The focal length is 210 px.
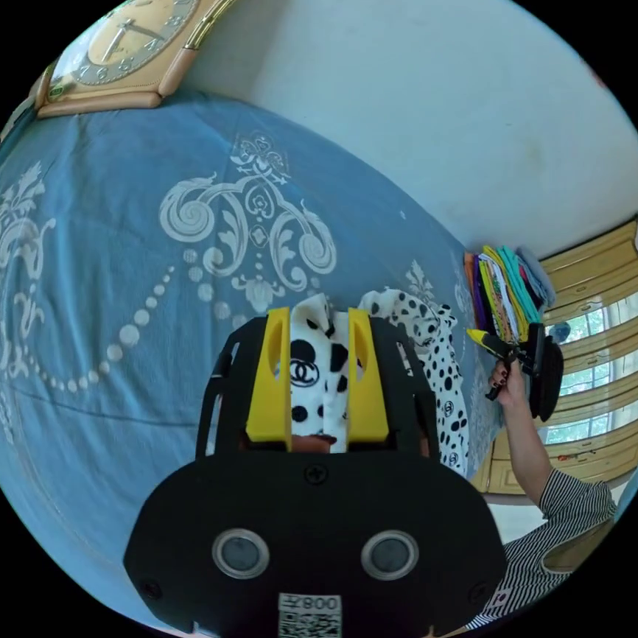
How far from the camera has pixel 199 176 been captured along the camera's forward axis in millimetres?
302

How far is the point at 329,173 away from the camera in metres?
0.523

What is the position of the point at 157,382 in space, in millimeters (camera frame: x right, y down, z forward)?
(-216, 85, 217)

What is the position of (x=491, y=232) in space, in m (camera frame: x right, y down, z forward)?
(1.248, -0.619, 1.102)

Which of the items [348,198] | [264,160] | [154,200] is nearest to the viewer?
[154,200]

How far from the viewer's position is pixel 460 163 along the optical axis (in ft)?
2.086

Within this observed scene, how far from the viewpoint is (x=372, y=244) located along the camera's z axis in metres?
0.549

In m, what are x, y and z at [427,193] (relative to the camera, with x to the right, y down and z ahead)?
(0.552, -0.632, 0.848)

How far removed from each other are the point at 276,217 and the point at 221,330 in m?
0.251

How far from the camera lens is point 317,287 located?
0.406 m

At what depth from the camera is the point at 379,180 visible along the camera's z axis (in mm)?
704

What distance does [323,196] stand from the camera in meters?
0.480

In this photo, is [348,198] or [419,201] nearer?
[348,198]

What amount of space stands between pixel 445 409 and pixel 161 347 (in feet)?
2.620

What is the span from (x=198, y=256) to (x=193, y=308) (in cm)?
8.6

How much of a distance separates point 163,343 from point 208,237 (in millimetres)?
184

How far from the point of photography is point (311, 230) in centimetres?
43.0

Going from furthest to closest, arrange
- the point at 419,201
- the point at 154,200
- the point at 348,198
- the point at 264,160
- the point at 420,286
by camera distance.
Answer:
the point at 419,201
the point at 420,286
the point at 348,198
the point at 264,160
the point at 154,200

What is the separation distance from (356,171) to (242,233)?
1.773 feet

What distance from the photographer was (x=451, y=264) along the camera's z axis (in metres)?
0.983

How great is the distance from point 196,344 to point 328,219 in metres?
0.398

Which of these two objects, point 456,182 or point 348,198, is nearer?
point 348,198

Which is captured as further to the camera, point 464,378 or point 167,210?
point 464,378
